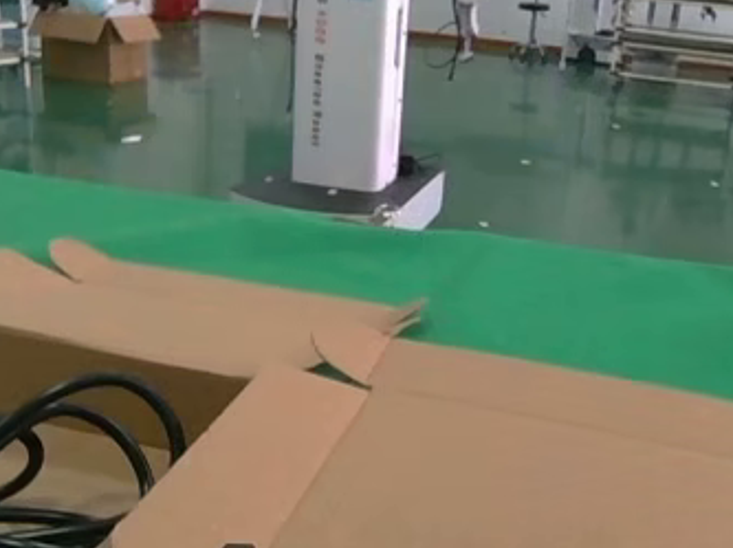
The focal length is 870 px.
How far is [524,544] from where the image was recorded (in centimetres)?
36.9

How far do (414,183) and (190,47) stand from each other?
4.120 meters

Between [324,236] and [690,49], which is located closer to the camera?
[324,236]

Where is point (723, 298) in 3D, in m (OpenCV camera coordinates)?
(0.302, 0.022, 0.702)

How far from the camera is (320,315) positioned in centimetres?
65.2

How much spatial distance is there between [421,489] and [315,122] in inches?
89.33

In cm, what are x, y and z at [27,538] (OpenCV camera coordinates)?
(-13.7, 10.8, 38.6)

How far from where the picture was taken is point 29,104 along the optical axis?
15.630ft

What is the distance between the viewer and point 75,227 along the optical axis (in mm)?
818

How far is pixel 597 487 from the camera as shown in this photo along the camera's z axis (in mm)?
412

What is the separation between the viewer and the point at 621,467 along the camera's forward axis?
16.93 inches

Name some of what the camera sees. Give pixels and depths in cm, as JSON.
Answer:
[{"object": "flat lid", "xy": [624, 538], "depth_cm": 37.5}]

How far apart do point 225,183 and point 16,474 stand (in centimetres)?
329.1

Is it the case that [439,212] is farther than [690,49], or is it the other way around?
[690,49]

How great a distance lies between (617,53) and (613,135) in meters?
1.538

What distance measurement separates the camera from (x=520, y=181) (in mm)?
3840

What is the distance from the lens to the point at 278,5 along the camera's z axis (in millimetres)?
6942

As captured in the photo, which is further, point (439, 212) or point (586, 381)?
point (439, 212)
